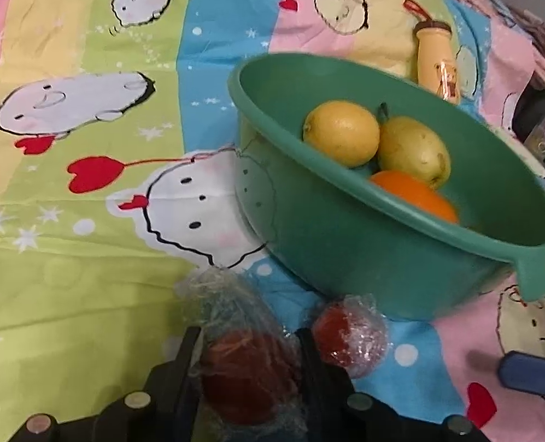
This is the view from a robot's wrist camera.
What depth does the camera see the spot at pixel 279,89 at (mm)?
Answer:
around 223 mm
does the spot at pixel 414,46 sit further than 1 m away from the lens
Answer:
no
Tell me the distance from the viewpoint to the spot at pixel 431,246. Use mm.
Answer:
around 105 mm
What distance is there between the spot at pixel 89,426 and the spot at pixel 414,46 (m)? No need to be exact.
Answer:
around 0.60 m
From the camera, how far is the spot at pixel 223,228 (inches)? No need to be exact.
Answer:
around 7 in
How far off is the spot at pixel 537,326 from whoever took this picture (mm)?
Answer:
around 175 mm
